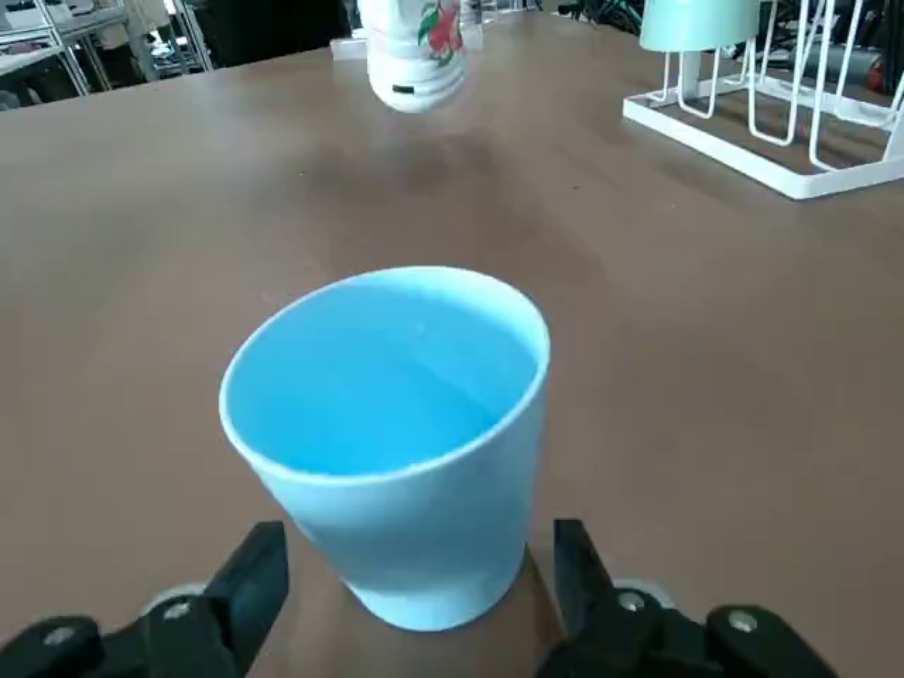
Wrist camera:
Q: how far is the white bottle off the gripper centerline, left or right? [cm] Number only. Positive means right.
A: -1.9
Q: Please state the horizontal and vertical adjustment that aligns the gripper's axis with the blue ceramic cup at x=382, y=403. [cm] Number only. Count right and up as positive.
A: (-1.4, 3.3)
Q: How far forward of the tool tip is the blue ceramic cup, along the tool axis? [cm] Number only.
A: 2.1
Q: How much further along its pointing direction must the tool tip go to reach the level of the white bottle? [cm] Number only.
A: 24.8
